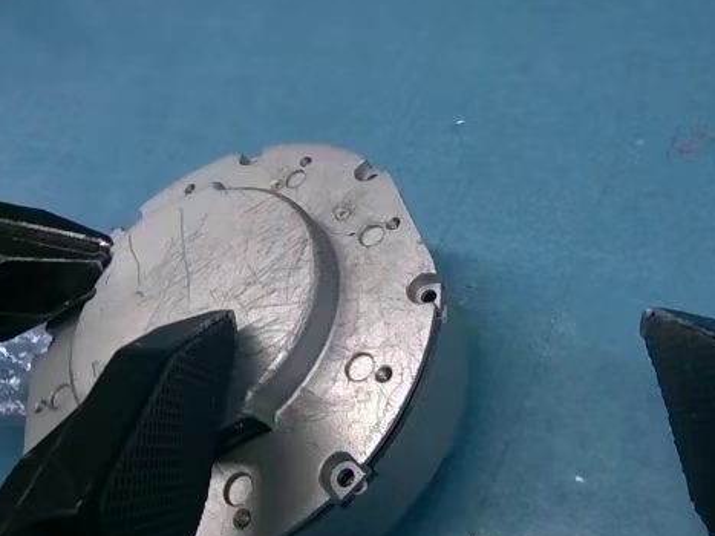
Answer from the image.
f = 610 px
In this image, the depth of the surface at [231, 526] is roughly 4.1 inches.
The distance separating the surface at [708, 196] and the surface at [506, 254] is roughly 2.0 inches.
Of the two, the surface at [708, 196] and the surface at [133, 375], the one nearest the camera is the surface at [133, 375].
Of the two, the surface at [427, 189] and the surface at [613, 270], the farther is the surface at [427, 189].
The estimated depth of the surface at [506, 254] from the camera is 6.2 inches.
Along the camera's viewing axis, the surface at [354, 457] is 3.8 inches out.
